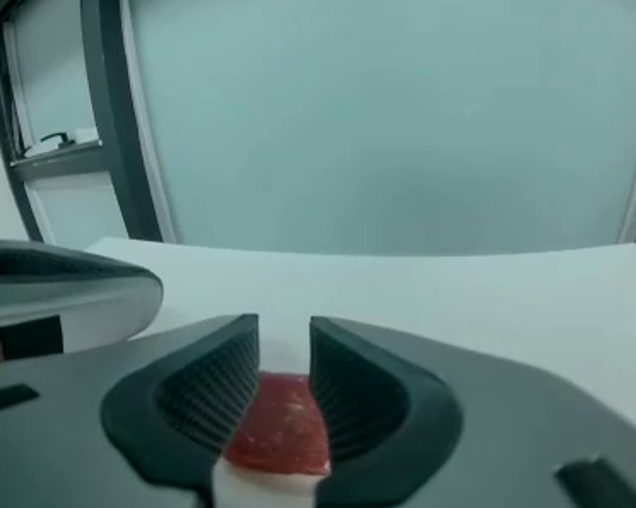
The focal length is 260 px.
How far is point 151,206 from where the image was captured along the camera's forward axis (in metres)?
0.700

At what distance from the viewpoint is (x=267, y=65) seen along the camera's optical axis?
1.608 feet

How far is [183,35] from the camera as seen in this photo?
44.9 centimetres

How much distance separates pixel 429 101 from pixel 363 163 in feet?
0.697

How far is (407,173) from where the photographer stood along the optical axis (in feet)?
1.970

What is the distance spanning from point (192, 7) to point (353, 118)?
1.673 feet

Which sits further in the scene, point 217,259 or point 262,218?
point 262,218

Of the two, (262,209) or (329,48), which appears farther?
(262,209)

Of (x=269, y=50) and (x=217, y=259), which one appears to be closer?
(x=217, y=259)

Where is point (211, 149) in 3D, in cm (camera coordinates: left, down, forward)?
(28.9, -27.7, 62.0)

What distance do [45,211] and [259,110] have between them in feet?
3.981

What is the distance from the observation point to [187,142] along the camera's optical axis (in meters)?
0.615

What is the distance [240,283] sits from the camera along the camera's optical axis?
31.4 cm

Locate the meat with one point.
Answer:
[279, 426]

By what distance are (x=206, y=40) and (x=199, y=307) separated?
2.057 feet

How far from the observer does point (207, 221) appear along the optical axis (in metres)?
0.748

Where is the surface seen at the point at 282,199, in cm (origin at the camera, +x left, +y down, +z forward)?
(9.3, -14.5, 67.6)

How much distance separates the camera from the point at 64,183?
0.726 meters
